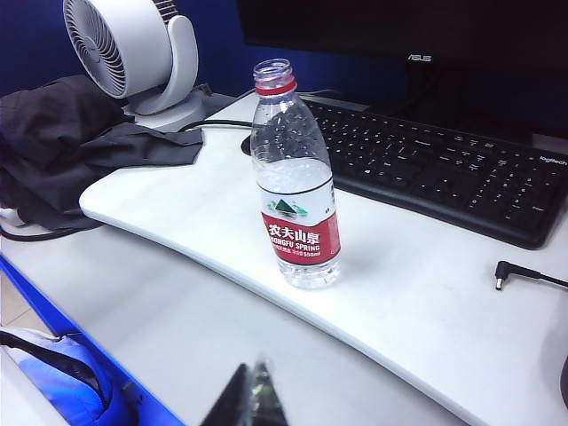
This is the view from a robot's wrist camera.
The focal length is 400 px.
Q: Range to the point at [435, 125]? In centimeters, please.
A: I'd estimate 58.8 cm.
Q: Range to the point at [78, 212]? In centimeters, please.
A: I'd estimate 64.3 cm.
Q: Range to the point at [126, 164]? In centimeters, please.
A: I'd estimate 66.6 cm.
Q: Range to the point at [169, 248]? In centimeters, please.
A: I'd estimate 56.4 cm.
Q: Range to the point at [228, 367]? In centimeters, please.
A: I'd estimate 40.6 cm.
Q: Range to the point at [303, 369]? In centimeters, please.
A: I'd estimate 39.1 cm.
